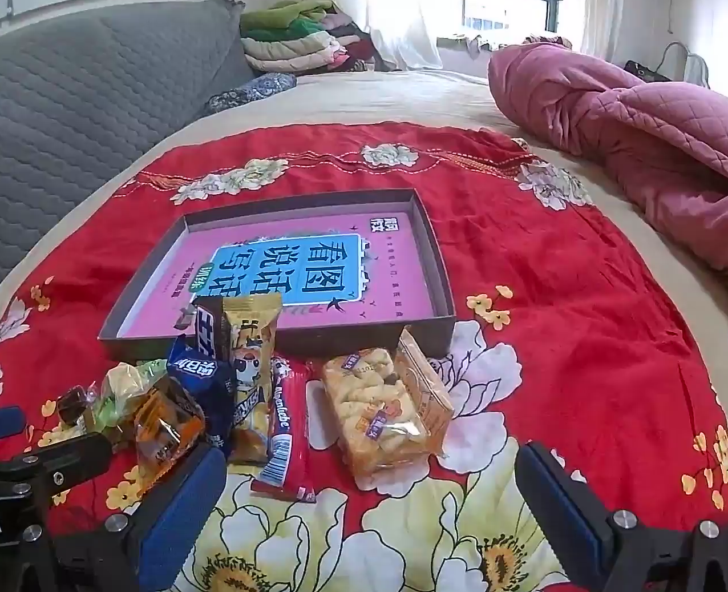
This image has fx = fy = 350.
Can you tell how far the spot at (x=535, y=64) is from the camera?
58.2 cm
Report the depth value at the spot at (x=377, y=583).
13.3 cm
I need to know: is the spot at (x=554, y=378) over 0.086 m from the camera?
yes
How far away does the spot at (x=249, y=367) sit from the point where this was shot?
19.3 cm
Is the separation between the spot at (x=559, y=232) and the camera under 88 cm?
yes
